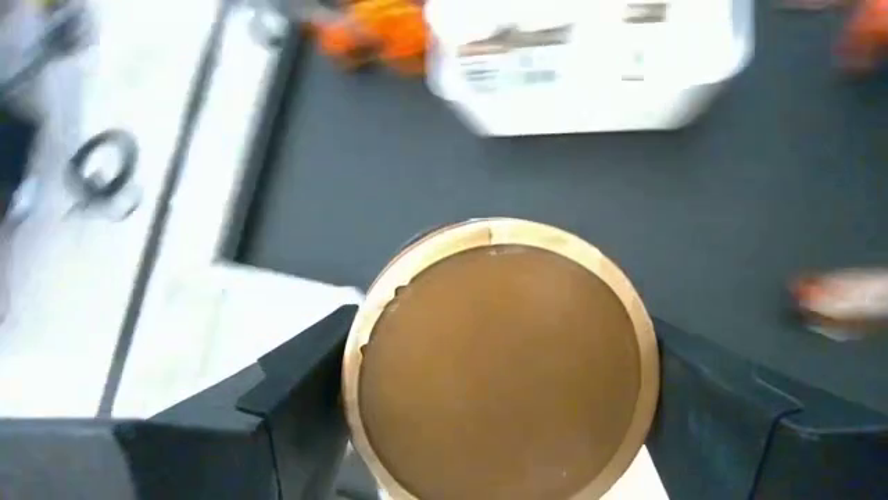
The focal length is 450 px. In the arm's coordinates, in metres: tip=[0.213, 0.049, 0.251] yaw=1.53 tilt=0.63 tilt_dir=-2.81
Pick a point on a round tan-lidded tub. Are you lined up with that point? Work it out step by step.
Round tan-lidded tub: at (500, 359)
Where the gripper would land if it went straight down: (489, 332)
Gap right in the image ≈ 0.007 m
Gap up in the image ≈ -0.007 m
Image right, in the arm's axes = (cos(yaw), sin(yaw)) = (cos(1.53), sin(1.53)) = (0.041, 0.999)
Image up, in the arm's axes = (-sin(yaw), cos(yaw)) = (-0.999, 0.041)
Move = gap right * image right + gap up * image up = 0.007 * (0.041, 0.999) + (-0.007) * (-0.999, 0.041) = (0.007, 0.007) m
Goal = tip + move = (0.213, 0.049) + (0.007, 0.007) = (0.220, 0.056) m
Length of the move = sqrt(0.007^2 + 0.007^2) = 0.010 m
Lined up (within 0.02 m)? 0.010 < 0.02, so yes
